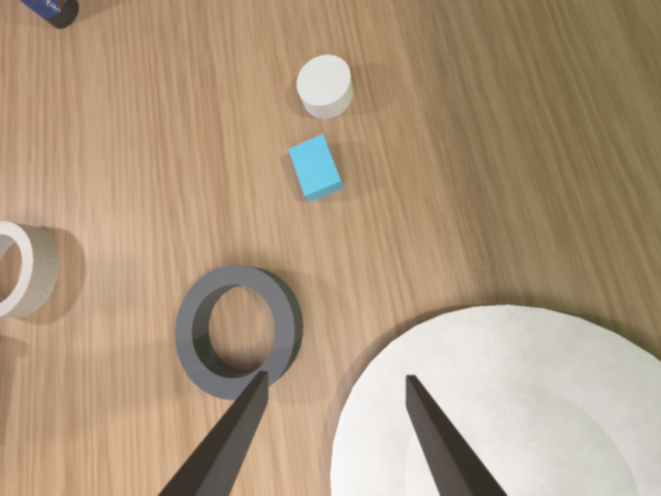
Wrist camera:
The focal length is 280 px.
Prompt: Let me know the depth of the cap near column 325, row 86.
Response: 25.3 centimetres

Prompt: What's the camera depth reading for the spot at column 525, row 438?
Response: 20.2 centimetres

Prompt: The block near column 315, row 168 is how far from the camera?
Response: 24.7 centimetres

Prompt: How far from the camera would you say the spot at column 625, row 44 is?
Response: 22.8 centimetres

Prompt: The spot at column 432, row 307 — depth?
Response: 23.0 centimetres

